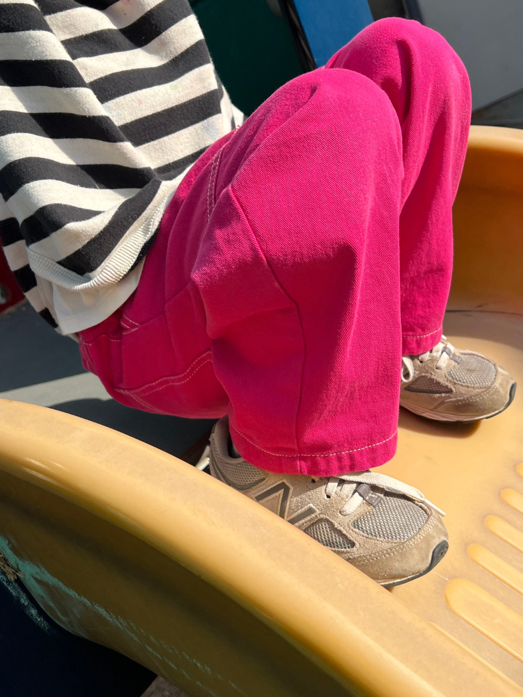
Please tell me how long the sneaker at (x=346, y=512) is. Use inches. 7.2
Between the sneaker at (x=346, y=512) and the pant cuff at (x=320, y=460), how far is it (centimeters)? 5.3
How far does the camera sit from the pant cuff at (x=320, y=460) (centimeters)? 50.1
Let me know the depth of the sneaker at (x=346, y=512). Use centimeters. 52.7
